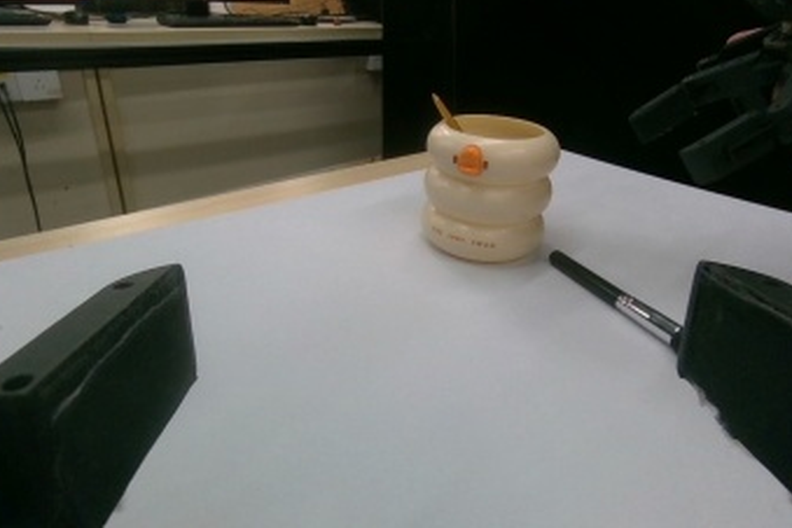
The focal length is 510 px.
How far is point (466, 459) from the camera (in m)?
0.232
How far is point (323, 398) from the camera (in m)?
0.262
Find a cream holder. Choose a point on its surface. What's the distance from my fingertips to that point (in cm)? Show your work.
Where the fingertips would meet: at (429, 282), depth ~ 11.4 cm
Cream holder: at (487, 183), depth ~ 36.8 cm
Ahead = object depth - fingertip depth = 36.8 - 11.4 = 25.4 cm
Right of the fingertips ~ 6.4 cm
Down from the fingertips ~ -5.5 cm
Straight-line distance = sqrt(ahead**2 + right**2 + down**2) = sqrt(25.4**2 + 6.4**2 + (-5.5)**2) = 26.8 cm
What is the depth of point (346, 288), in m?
0.360
